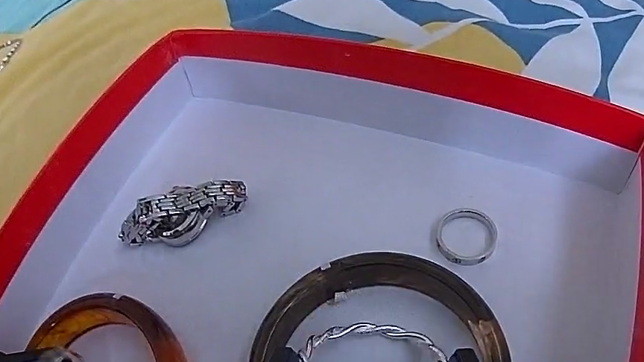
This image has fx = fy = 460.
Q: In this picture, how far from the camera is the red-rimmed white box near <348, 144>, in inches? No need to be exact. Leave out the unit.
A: 7
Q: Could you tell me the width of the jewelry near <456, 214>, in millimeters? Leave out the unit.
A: 21
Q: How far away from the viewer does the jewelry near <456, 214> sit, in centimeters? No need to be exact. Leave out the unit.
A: 16
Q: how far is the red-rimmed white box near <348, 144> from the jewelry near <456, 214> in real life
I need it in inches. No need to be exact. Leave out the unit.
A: 2
